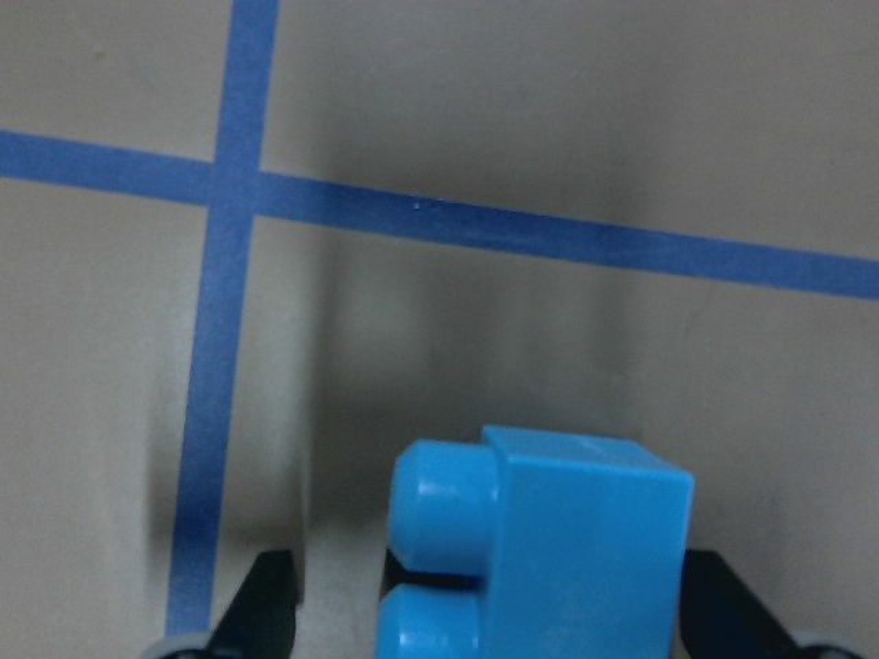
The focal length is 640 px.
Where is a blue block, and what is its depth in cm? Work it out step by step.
Location: (566, 525)
Edges: (391, 538), (680, 567)
Size in the image = √((680 - 391)² + (567 - 538)²) = 290 px
Real size ≈ 5.7 cm
Depth = focal length × real size / size in the image = 640 × 5.7 / 290 = 12.6 cm
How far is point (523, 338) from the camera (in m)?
0.153
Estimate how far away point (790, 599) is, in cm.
16.4
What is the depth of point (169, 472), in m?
0.146
